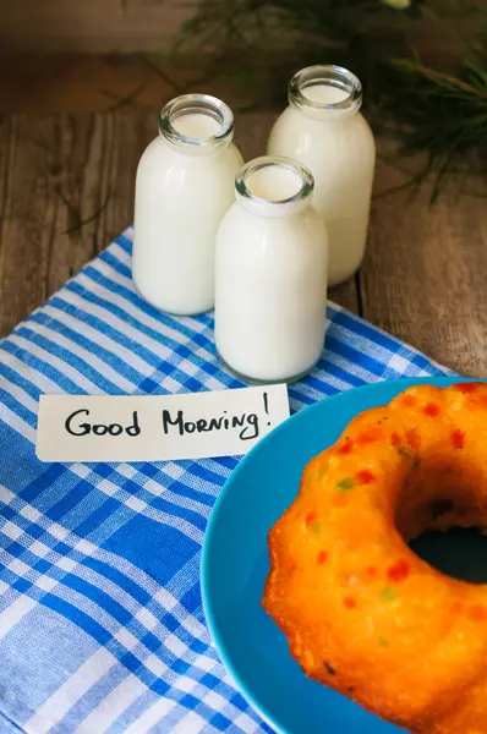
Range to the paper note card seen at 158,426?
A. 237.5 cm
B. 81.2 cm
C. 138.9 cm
B. 81.2 cm
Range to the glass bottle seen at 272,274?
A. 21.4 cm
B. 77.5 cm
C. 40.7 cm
B. 77.5 cm
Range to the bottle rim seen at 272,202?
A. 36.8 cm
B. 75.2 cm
B. 75.2 cm
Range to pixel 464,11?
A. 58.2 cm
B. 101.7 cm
B. 101.7 cm
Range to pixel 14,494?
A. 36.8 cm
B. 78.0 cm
B. 78.0 cm
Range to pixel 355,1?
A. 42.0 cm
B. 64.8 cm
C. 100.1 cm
C. 100.1 cm
